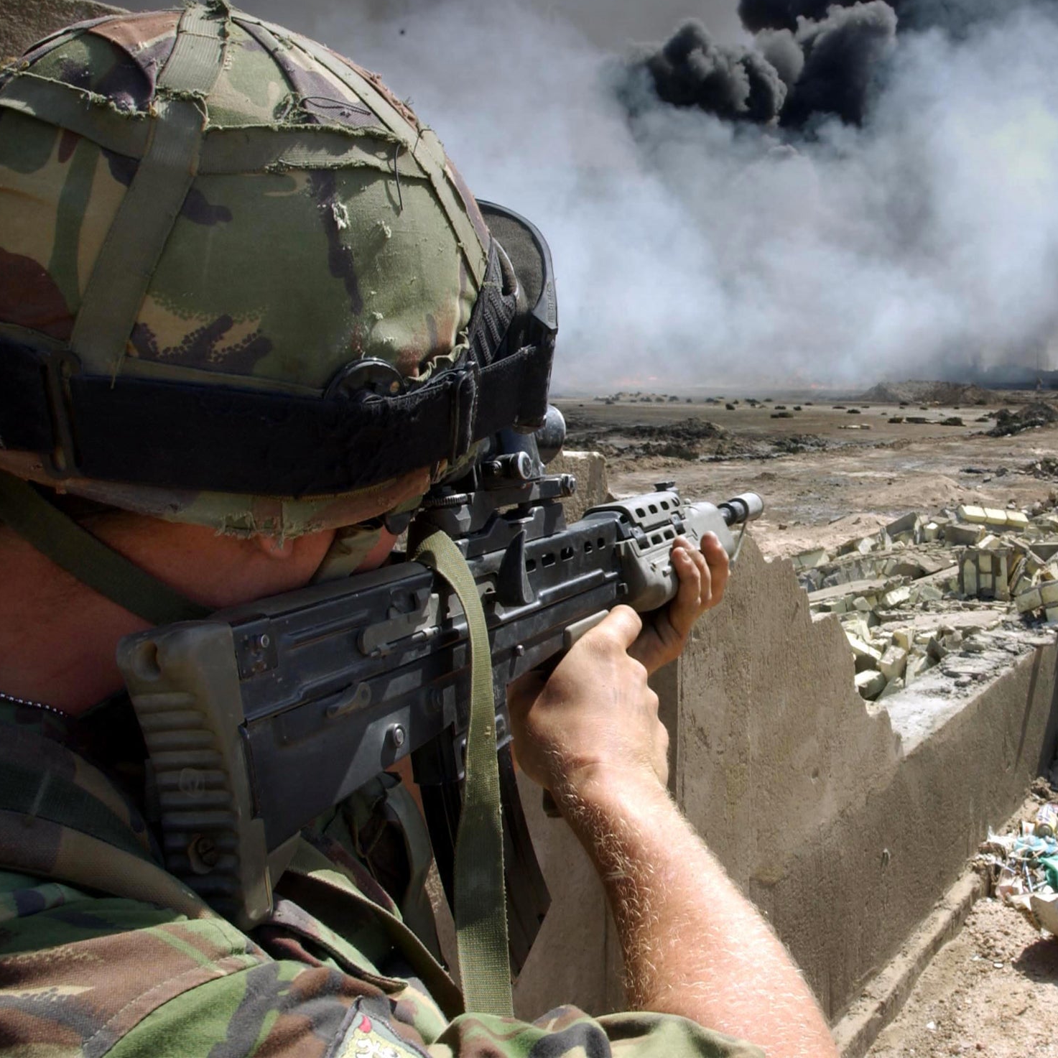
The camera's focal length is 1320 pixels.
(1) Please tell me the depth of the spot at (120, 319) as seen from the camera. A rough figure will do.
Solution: 81 centimetres
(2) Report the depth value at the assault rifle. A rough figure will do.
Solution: 92 centimetres
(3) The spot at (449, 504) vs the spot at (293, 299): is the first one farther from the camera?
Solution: yes
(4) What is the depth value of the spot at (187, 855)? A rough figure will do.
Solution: 81 centimetres
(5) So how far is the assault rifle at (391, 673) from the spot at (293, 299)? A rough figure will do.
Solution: 26 centimetres
